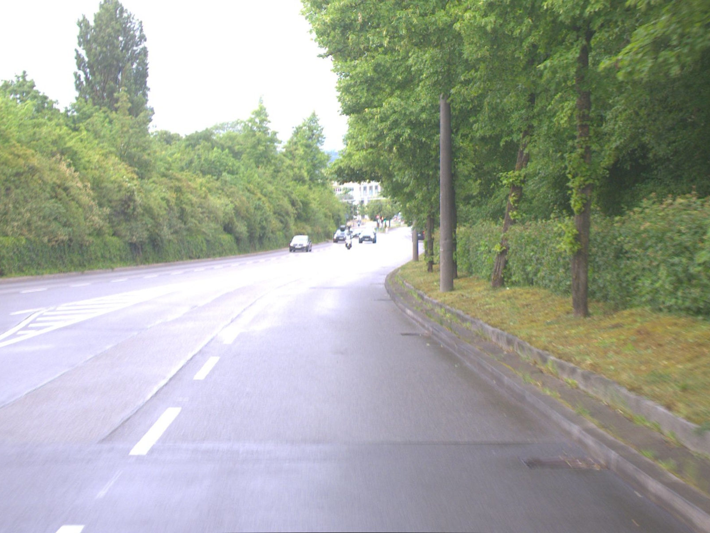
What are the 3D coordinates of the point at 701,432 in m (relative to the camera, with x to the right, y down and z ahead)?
(2.28, 1.08, 10.04)

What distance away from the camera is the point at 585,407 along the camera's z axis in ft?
42.7

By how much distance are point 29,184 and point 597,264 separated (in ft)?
151

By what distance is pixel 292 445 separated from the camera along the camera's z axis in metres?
11.8

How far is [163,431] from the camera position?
41.8 ft

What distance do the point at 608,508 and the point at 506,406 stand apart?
5.79m

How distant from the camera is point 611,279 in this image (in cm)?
1989

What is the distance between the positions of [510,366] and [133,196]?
5865cm

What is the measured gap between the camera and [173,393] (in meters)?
16.0

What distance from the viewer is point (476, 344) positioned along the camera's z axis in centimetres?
2102

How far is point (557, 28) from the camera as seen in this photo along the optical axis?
62.3 ft

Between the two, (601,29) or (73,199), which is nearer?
(601,29)

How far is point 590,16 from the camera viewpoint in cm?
1814

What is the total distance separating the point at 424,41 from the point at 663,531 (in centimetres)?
1206

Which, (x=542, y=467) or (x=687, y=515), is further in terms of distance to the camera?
(x=542, y=467)

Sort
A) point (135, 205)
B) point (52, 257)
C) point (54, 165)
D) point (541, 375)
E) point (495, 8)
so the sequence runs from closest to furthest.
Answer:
point (541, 375) < point (495, 8) < point (52, 257) < point (54, 165) < point (135, 205)

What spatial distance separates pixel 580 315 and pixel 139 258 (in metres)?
56.1

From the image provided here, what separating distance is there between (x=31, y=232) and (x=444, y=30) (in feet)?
138

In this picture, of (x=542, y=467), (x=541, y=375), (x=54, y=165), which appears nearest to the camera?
(x=542, y=467)

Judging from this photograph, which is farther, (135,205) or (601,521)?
(135,205)

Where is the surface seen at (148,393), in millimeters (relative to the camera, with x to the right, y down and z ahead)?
(-2137, 1306, 15701)

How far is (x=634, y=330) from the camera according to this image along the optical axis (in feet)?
58.2

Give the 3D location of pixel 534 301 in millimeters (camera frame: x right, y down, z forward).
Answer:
(3074, 592, 26111)
